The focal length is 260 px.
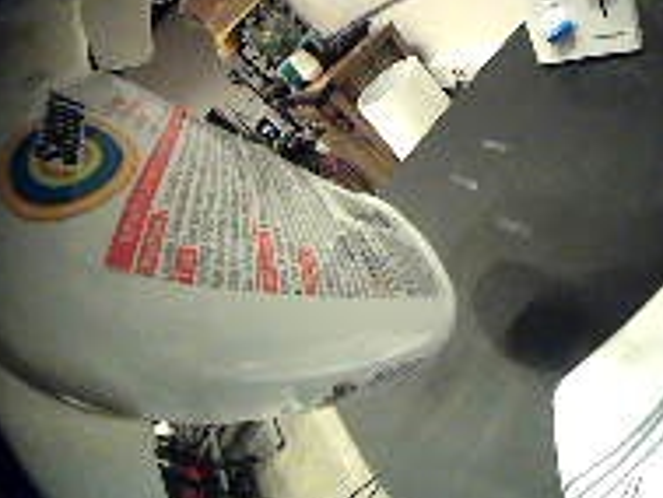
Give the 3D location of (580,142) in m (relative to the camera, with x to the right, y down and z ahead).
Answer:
(0.250, -0.108, 0.174)

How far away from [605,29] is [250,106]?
5793 mm

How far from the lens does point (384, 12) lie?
85.7cm

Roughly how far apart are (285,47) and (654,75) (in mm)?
1280

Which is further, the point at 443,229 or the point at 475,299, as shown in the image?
the point at 443,229

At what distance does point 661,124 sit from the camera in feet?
0.320

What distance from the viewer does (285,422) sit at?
62.52 inches

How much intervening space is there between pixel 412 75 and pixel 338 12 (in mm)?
828

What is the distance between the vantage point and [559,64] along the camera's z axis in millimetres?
221

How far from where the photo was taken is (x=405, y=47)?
0.844 metres

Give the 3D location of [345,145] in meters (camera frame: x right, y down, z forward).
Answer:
(0.045, -0.463, 1.153)

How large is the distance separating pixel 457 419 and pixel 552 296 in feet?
0.435

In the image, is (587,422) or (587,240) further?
(587,240)

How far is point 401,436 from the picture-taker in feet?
0.728

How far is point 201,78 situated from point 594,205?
6127 millimetres

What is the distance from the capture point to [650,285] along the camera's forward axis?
9.7 centimetres

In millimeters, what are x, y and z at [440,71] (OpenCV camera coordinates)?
(435, -790, 938)

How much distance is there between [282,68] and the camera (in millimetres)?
1193

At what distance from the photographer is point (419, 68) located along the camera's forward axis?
71.9cm

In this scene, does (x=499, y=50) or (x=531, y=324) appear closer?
(x=531, y=324)

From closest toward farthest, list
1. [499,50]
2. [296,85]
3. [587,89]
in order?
[587,89], [499,50], [296,85]

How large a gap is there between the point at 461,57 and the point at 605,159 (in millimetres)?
936

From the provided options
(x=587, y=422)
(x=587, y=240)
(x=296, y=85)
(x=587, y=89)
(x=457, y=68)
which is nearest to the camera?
(x=587, y=422)
